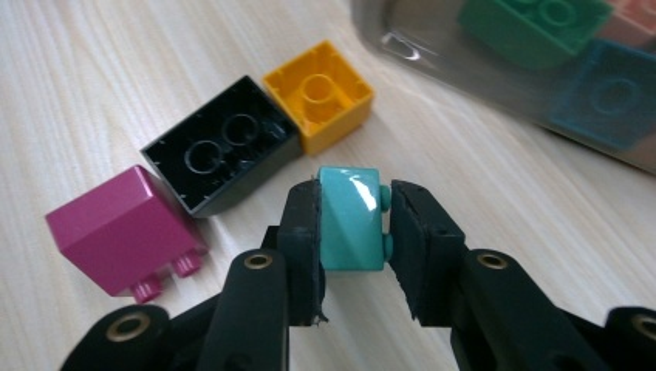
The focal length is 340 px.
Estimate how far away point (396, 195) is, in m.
0.096
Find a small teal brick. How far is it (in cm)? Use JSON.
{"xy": [347, 212], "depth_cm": 10.1}
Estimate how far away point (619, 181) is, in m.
0.141
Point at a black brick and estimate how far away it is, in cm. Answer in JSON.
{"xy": [220, 152], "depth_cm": 11.9}
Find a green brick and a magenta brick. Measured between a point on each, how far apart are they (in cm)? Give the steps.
Green brick: at (533, 19), depth: about 13.2 cm
Magenta brick: at (124, 228), depth: about 10.5 cm
Gap across the image: about 16.5 cm
Depth gap = 13.2 - 10.5 = 2.7 cm
Straight-line distance = sqrt(gap across the image^2 + depth gap^2) = sqrt(16.5^2 + 2.7^2) = 16.7 cm
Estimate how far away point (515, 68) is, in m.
0.145
